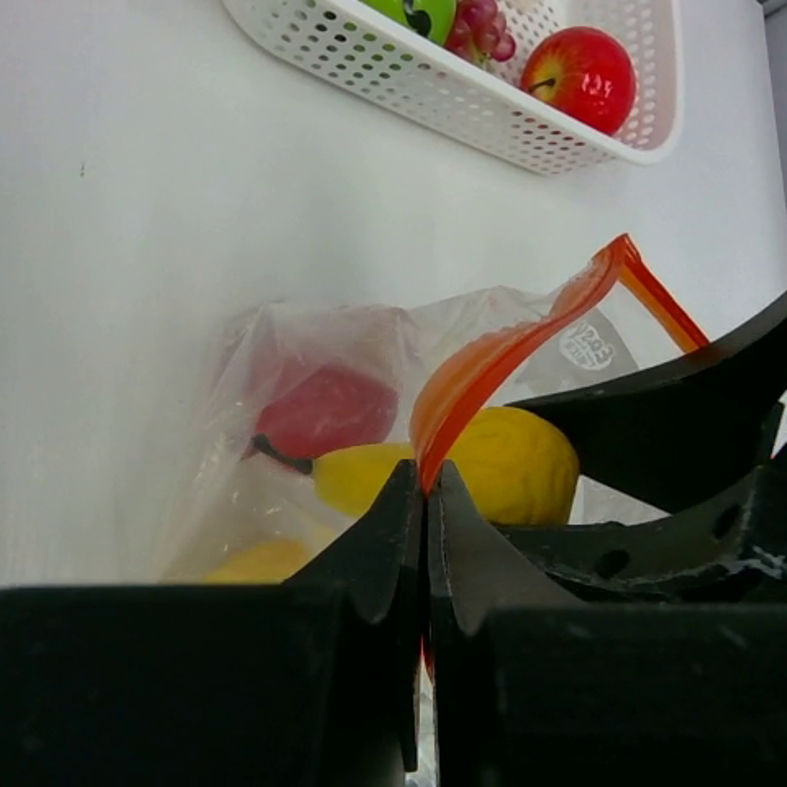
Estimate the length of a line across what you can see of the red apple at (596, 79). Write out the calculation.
Actual size ≈ 7.6 cm
Opposite edges: (537, 48), (633, 98)
Size in the image = √((633 − 537)² + (98 − 48)²) = 108 px
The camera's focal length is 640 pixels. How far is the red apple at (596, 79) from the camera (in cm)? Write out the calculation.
Depth = focal length × actual size ÷ size in the image = 640 × 7.6 ÷ 108 = 45.0 cm
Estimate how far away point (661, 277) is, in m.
0.575
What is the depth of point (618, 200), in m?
0.550
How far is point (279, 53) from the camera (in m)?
0.358
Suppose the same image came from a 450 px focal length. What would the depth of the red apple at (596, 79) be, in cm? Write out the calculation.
Depth = focal length × actual size ÷ size in the image = 450 × 7.6 ÷ 108 = 31.7 cm
